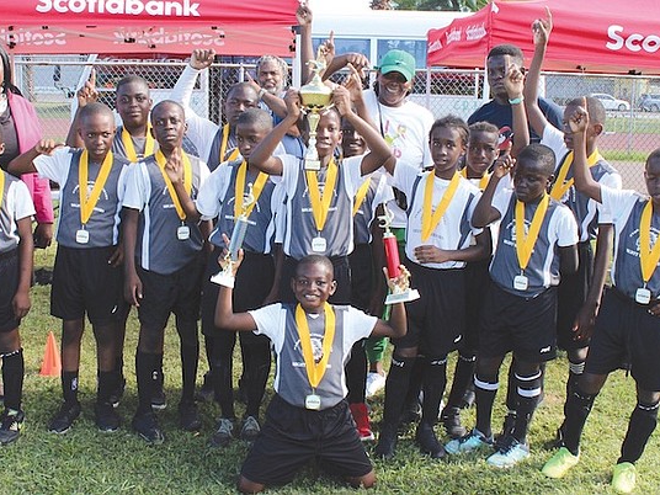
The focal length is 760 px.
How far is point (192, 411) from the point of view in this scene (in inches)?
175

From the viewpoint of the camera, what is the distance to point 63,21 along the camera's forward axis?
5482 mm

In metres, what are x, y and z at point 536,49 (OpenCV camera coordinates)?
(1.22, -1.17, 4.49)

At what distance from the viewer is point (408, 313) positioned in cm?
402

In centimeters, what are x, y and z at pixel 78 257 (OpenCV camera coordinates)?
(-136, 6, 407)

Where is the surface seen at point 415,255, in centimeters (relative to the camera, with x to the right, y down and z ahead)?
(46, 4, 404)

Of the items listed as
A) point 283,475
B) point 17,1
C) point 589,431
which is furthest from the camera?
point 17,1

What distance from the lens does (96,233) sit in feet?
13.3

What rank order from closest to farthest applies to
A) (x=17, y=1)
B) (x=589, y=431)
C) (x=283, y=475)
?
1. (x=283, y=475)
2. (x=589, y=431)
3. (x=17, y=1)

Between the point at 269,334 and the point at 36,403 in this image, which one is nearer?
the point at 269,334

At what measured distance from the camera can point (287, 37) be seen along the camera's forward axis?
8230 mm

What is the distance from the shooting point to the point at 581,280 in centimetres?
434

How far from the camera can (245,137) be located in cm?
400

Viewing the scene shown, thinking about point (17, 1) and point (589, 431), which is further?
point (17, 1)

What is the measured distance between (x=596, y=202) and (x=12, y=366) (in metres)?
3.36

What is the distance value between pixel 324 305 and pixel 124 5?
304 centimetres

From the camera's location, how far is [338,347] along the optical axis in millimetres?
3719

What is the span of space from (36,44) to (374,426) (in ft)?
21.2

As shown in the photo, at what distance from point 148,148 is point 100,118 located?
0.43 m

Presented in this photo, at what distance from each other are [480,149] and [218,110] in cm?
844

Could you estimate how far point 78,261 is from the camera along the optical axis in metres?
4.08

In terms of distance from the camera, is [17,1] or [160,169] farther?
[17,1]

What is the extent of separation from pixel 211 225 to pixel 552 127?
2126mm
